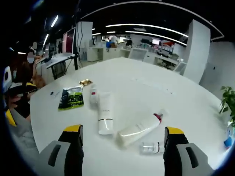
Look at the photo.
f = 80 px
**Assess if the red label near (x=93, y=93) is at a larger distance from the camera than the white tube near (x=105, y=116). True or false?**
True

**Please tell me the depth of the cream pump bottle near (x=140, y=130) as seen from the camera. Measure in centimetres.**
17.1 centimetres

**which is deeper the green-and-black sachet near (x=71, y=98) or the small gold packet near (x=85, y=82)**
The small gold packet

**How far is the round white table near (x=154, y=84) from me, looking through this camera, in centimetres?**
45.3 centimetres

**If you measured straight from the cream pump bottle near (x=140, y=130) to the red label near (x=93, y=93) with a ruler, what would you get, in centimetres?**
21.4 centimetres

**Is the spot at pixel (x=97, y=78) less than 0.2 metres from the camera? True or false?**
False

